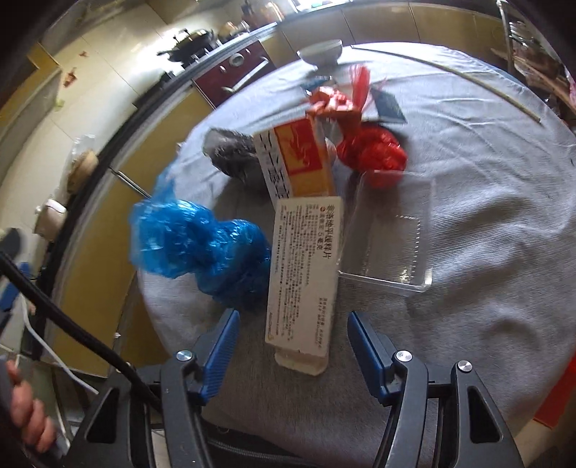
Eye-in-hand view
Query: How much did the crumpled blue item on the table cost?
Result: Can't tell from the photo.
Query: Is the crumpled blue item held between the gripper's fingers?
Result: No, it is lying on the table, outside the gripper's fingers.
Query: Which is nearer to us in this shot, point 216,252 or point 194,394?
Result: point 194,394
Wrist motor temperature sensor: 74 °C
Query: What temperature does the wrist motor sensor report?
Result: 74 °C
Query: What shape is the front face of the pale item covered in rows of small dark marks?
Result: It is a tall, narrow rectangle.
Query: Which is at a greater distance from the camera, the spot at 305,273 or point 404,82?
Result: point 404,82
